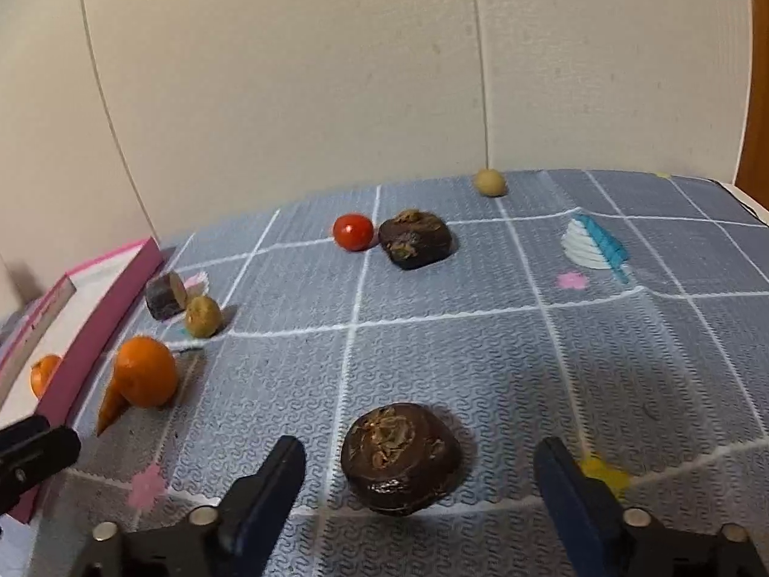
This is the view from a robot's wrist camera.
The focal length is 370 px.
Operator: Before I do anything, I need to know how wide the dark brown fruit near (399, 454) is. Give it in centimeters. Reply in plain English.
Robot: Measured across, the dark brown fruit near (399, 454) comes to 3.9 cm.
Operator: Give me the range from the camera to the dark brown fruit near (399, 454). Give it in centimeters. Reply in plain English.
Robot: The z-distance from the camera to the dark brown fruit near (399, 454) is 12.0 cm.
